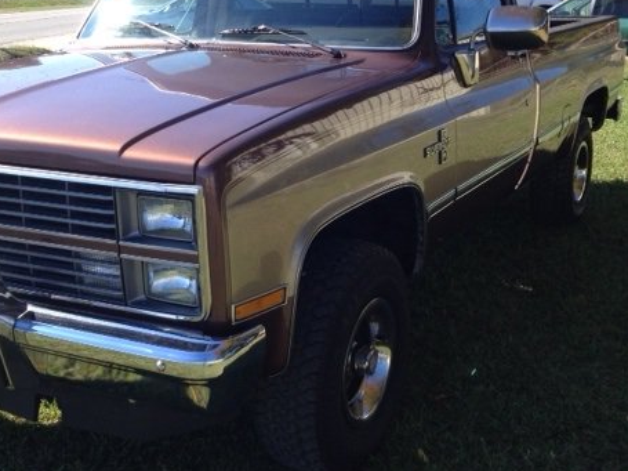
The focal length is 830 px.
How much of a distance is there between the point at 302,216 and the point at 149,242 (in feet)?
1.58

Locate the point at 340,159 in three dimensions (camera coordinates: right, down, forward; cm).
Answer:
(8, -24, 265)

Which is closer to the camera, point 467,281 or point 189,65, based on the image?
point 189,65

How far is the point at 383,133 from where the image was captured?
2892 mm

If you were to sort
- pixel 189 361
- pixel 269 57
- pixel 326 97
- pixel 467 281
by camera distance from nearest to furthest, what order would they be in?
pixel 189 361 → pixel 326 97 → pixel 269 57 → pixel 467 281

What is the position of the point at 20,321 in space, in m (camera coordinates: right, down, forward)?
(-0.83, 0.24, 2.33)

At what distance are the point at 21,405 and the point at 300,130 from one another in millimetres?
1190

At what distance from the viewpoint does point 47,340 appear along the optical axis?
90.2 inches

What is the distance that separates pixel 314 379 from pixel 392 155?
854 mm

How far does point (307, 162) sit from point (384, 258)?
56 cm

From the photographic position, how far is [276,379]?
103 inches

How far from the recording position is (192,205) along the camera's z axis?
215cm

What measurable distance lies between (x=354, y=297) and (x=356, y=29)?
4.24ft

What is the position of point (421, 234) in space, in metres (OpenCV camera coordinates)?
(0.42, -0.01, 3.27)

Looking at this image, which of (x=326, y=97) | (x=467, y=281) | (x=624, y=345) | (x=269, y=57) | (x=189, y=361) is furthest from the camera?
(x=467, y=281)

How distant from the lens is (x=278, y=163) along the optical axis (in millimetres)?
2353

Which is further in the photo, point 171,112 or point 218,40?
point 218,40

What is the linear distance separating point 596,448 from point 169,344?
1.81m

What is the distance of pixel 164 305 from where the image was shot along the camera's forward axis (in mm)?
2302

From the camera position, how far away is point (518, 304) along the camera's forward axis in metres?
4.50

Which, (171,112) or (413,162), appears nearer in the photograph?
(171,112)

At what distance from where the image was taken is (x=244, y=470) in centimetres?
302

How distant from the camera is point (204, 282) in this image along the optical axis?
2.19 metres
